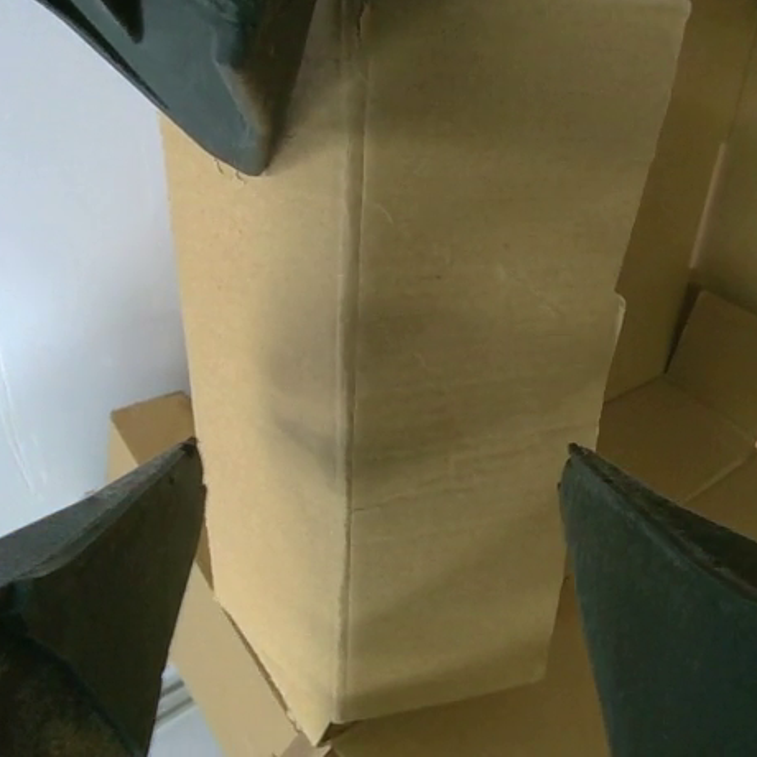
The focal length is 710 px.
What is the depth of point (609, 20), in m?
0.120
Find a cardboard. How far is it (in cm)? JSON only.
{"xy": [399, 270], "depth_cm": 13.1}
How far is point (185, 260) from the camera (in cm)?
17.6
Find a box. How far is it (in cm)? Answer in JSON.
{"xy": [529, 719], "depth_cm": 20.6}
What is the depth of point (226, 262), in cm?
16.0
